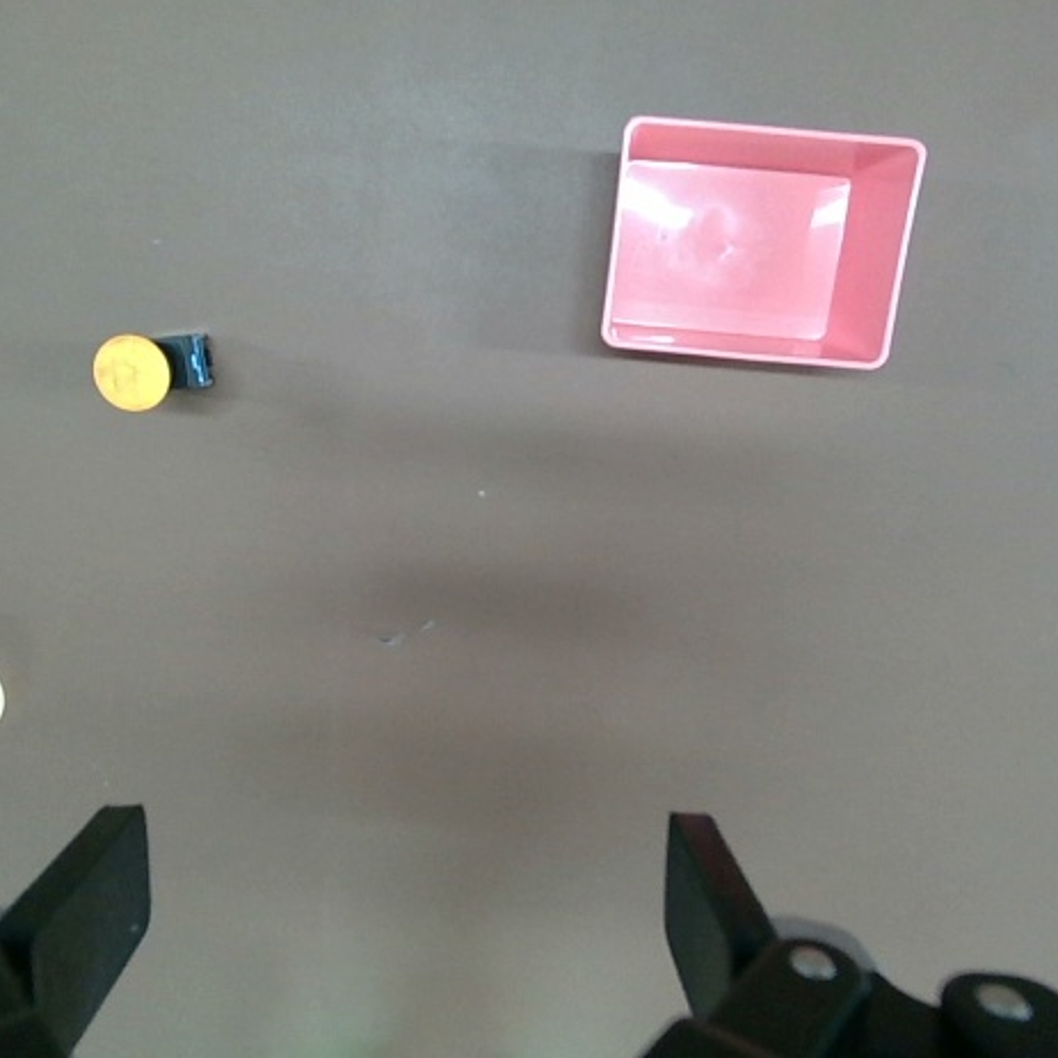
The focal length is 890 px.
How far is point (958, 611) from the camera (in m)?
0.55
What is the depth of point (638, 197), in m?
0.49
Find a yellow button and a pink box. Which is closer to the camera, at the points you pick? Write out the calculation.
Yellow button: at (131, 366), depth ≈ 44.8 cm
Pink box: at (759, 241), depth ≈ 49.6 cm
Compare the depths: 44.8 < 49.6
Closer: yellow button
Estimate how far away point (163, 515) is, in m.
0.55
